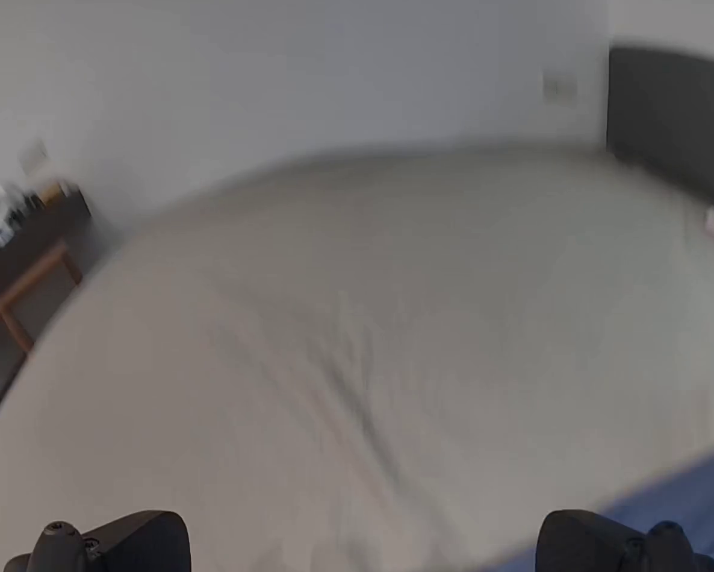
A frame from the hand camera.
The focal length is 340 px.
> Could you estimate how far the surface at (486, 279) is from the camera in centimeters? Digits only.
49.0
> Check whether the distance from the camera to the surface at (164, 140) exceeds 50 cm.
yep
> The surface at (429, 507) nearer to the lens than the surface at (345, 405)?
yep
